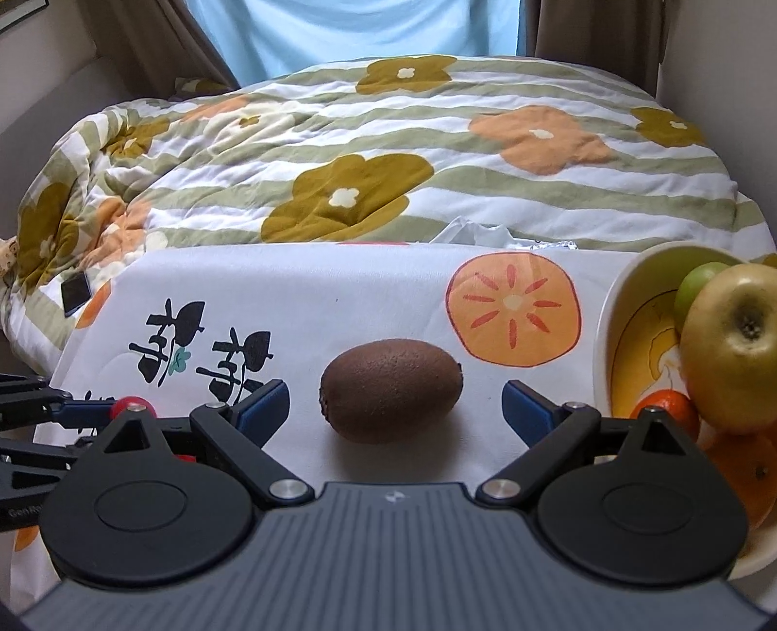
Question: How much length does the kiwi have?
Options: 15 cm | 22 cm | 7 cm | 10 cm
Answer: 7 cm

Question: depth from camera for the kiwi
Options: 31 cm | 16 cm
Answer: 16 cm

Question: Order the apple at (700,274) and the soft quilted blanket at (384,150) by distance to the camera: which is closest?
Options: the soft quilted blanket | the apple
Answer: the apple

